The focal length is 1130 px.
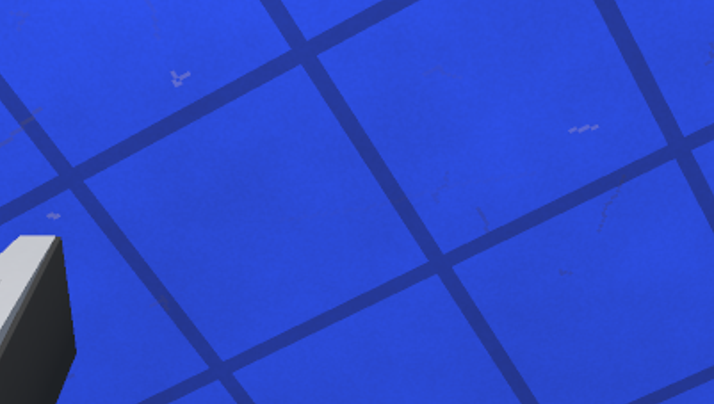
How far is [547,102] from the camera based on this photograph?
0.629 feet

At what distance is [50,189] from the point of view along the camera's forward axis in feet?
0.66

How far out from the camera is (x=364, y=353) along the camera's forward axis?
21.8 cm

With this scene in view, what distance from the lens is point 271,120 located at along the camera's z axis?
0.638ft

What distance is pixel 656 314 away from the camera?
0.697 feet
